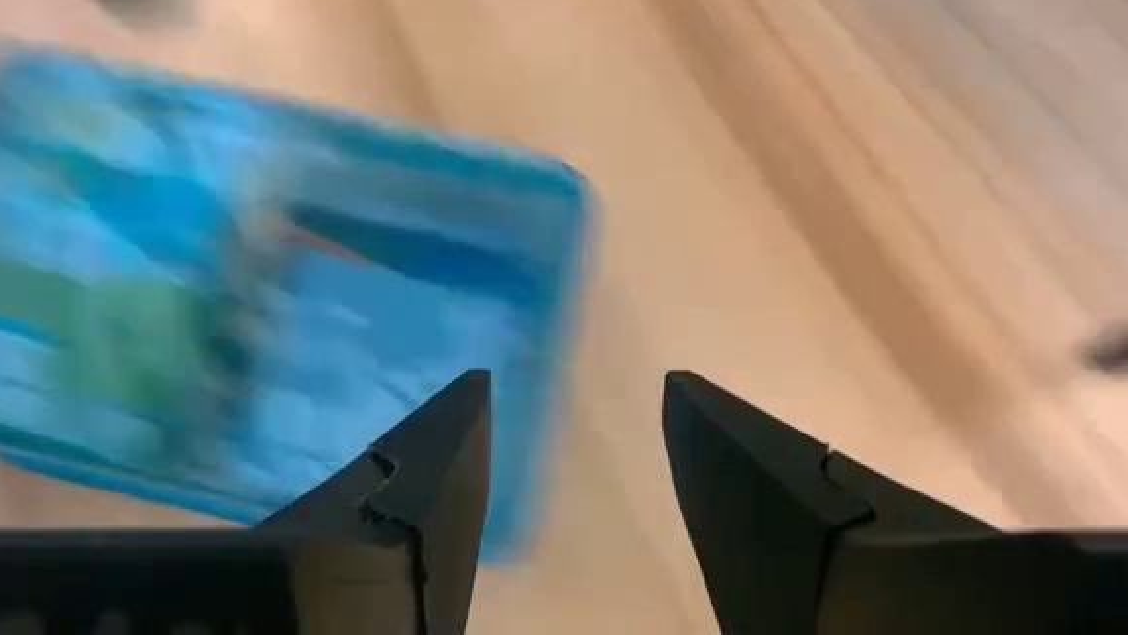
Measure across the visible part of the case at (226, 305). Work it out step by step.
Actual size ≈ 13.0 cm
Opposite edges: (184, 508), (269, 99)
Size in the image = √((269 - 184)² + (508 - 99)²) = 418 px
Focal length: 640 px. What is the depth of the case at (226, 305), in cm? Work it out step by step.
Distance = focal length · actual size / size in the image = 640 · 13.0 / 418 = 19.9 cm
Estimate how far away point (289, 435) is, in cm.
19.4
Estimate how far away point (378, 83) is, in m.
0.283
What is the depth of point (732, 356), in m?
0.235
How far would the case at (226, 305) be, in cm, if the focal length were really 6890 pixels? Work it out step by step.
Distance = focal length · actual size / size in the image = 6890 · 13.0 / 418 = 214.3 cm
